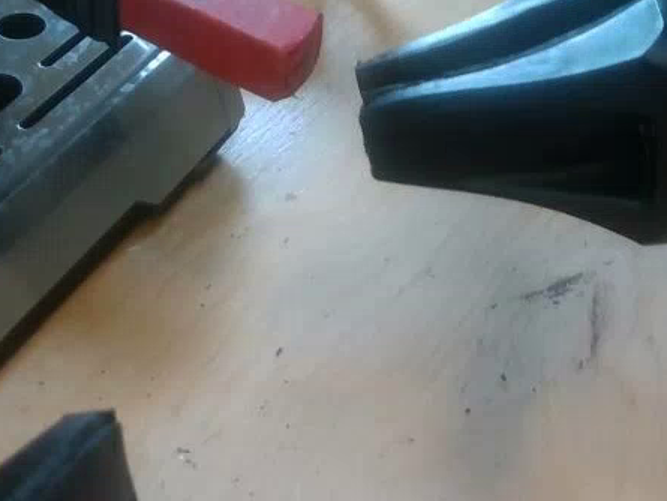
**Question:** Say the depth of the point at (333, 24). Round it. Reply in plain English.
**Answer:** The picture puts the point at (333, 24) at a depth of 50 centimetres.

**Question:** How far does the camera sit from the point at (621, 417)? Round it. Reply in plain English.
**Answer:** In this image, the depth of the point at (621, 417) is roughly 33 centimetres.

**Question:** Depth check: is the point at (490, 173) in front of the point at (337, 132) from the camera's point of view?
**Answer:** yes

**Question:** Estimate the distance from the camera to the point at (263, 113). Round it. Reply in plain English.
**Answer:** In this image, the depth of the point at (263, 113) is roughly 44 centimetres.

**Question:** Guess how far the point at (499, 312) is from the lens. Round it. Reply in plain English.
**Answer:** The point at (499, 312) lies at roughly 36 centimetres from the camera.

